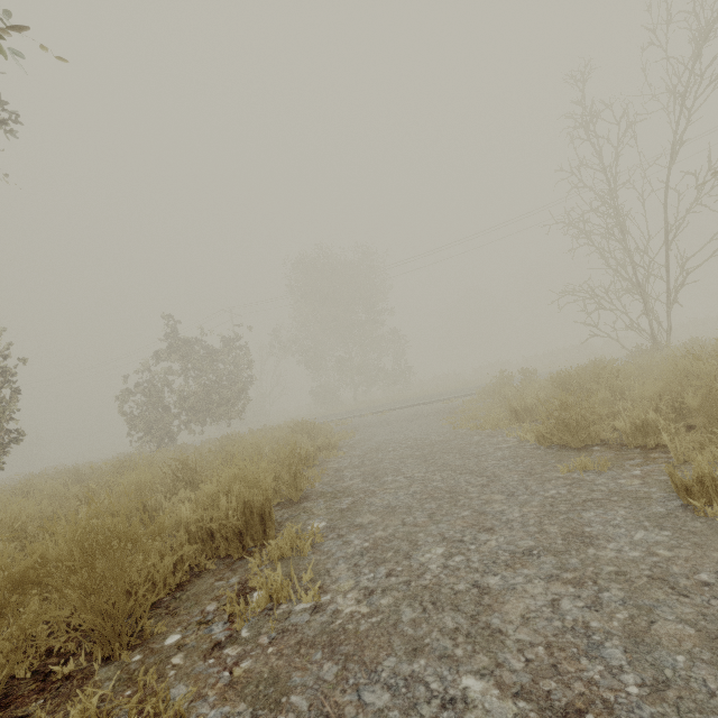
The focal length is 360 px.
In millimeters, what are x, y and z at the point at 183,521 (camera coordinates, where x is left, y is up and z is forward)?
(1480, -1366, 3025)

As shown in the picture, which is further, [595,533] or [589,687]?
[595,533]

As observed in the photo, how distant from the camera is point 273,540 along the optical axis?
2889mm

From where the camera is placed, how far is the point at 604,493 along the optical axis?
2.58m

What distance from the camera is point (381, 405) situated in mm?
17875

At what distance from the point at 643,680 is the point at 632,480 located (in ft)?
6.52

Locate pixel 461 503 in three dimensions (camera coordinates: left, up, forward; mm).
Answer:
(-851, -1195, 2977)

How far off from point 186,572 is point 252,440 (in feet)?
13.0

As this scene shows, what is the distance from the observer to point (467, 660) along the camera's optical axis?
132 cm

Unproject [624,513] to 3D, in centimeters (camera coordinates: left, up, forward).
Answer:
(-163, -95, 220)

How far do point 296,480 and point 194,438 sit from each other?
103 feet

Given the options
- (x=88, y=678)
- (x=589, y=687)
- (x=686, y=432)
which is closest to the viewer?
(x=589, y=687)

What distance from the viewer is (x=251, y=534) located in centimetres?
300

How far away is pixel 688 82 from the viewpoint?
822 cm

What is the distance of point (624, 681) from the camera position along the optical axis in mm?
1106

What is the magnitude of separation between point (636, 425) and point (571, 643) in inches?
121

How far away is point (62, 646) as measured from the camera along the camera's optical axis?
196 cm

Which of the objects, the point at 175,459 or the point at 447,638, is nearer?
the point at 447,638

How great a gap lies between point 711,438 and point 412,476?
277 centimetres

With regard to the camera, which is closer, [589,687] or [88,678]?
[589,687]

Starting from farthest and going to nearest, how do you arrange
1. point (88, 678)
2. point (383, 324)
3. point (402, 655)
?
1. point (383, 324)
2. point (88, 678)
3. point (402, 655)
